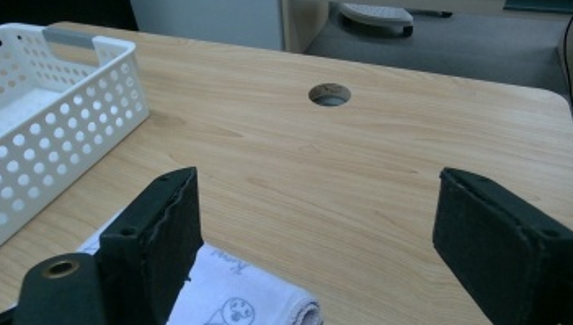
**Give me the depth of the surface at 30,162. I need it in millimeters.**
287 millimeters

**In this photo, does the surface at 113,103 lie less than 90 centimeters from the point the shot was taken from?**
yep

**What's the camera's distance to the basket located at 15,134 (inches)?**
10.6 inches

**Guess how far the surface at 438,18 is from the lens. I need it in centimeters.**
188.4 centimeters

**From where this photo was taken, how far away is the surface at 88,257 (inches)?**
2.6 inches

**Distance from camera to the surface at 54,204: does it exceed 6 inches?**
yep

